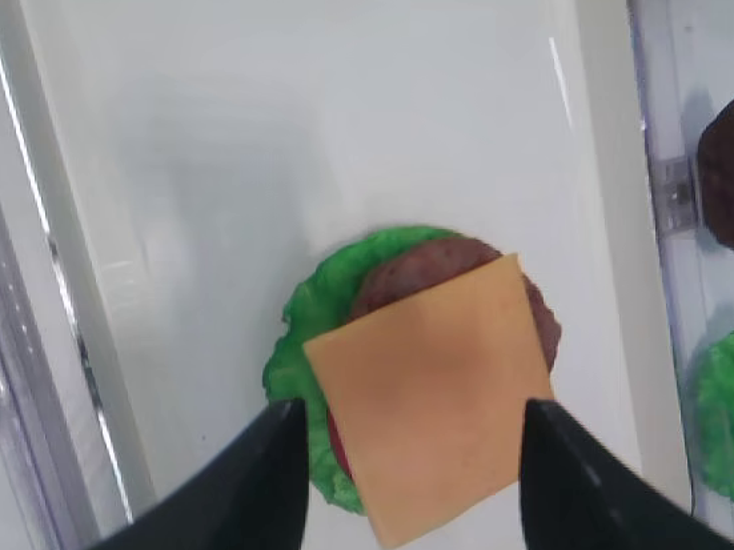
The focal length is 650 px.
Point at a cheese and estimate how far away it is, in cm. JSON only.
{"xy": [430, 396], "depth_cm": 22.8}
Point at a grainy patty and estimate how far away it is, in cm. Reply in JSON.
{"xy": [444, 272], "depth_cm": 24.5}
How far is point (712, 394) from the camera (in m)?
0.352
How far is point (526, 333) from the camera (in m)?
0.240
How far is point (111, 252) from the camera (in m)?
0.240
